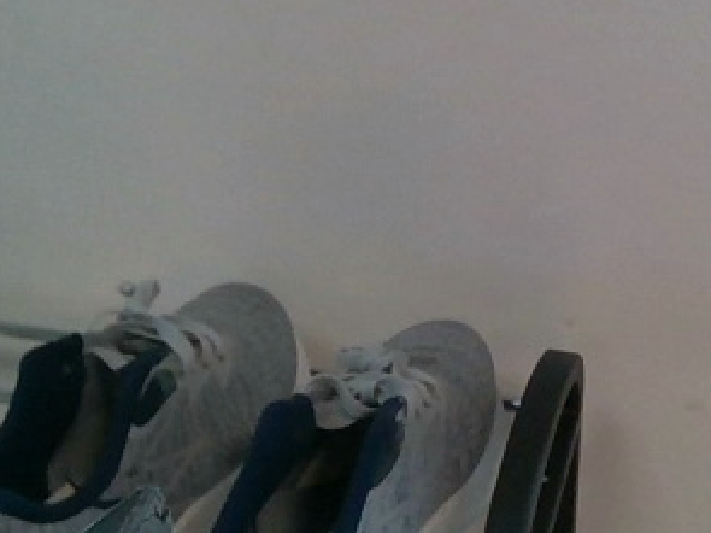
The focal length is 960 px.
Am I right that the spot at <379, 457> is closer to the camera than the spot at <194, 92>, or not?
yes
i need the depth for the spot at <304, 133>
0.538 m
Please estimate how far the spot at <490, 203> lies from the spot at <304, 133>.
0.109 m
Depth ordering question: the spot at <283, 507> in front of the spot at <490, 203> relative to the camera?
yes
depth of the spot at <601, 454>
0.582 m
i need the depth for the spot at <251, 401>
0.519 m
